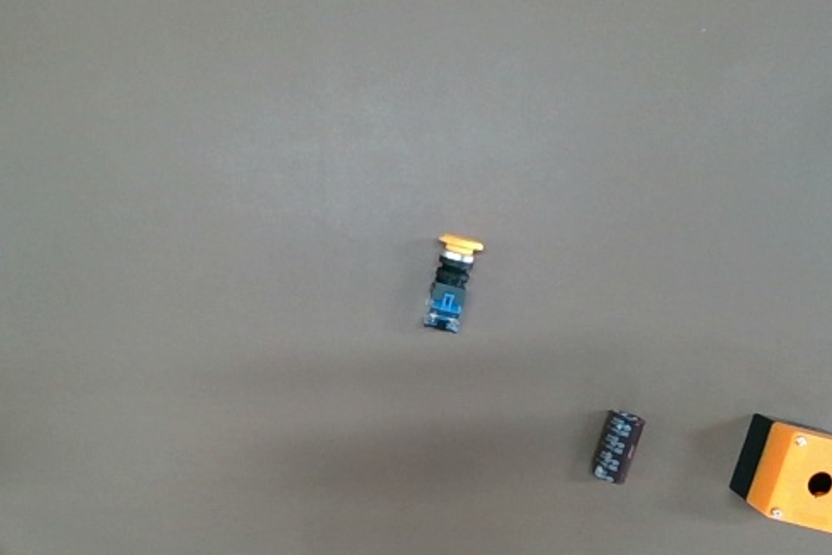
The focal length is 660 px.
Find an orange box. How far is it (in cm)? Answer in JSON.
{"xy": [802, 474], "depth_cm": 54.8}
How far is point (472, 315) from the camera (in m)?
0.597
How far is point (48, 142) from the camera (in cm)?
58.4
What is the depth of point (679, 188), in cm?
57.4
